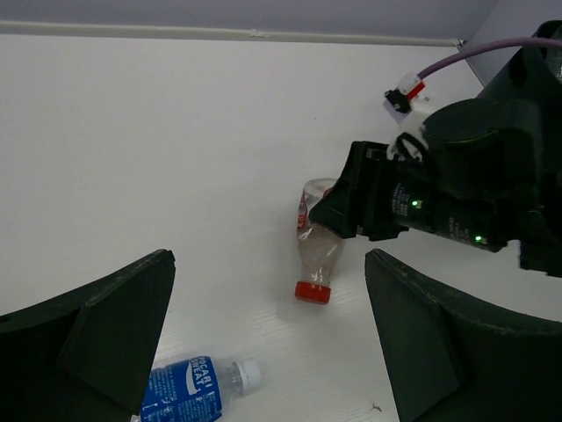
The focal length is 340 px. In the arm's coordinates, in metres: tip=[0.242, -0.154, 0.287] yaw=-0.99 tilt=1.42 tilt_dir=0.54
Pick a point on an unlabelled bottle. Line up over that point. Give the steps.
Unlabelled bottle: pixel (320, 246)
Where the gripper would land: (216, 352)
Gap right in the image ~ 0.112 m
Gap up in the image ~ 0.118 m
Image right, in the arm's axes = (cos(yaw), sin(yaw)) = (cos(-0.99), sin(-0.99)) = (0.549, -0.836)
Image up, in the arm's axes = (-sin(yaw), cos(yaw)) = (0.836, 0.549)
Move = gap right * image right + gap up * image up = 0.112 * (0.549, -0.836) + 0.118 * (0.836, 0.549) = (0.160, -0.029) m
Target = tip + move = (0.242, -0.154) + (0.160, -0.029) = (0.402, -0.183) m
Distance to move = sqrt(0.160**2 + (-0.029)**2) = 0.163 m
Lined up before the move (within 0.02 m)? 0.163 >= 0.02, so no
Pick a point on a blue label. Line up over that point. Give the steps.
Blue label: pixel (182, 393)
Where the gripper would land: (216, 352)
Gap right in the image ~ -0.031 m
Gap up in the image ~ -0.044 m
Image right, in the arm's axes = (cos(yaw), sin(yaw)) = (cos(-0.99), sin(-0.99)) = (0.549, -0.836)
Image up, in the arm's axes = (-sin(yaw), cos(yaw)) = (0.836, 0.549)
Move = gap right * image right + gap up * image up = -0.031 * (0.549, -0.836) + (-0.044) * (0.836, 0.549) = (-0.054, 0.002) m
Target = tip + move = (0.242, -0.154) + (-0.054, 0.002) = (0.188, -0.152) m
Distance to move = sqrt((-0.054)**2 + 0.002**2) = 0.054 m
Lined up before the move (within 0.02 m)? 0.054 >= 0.02, so no
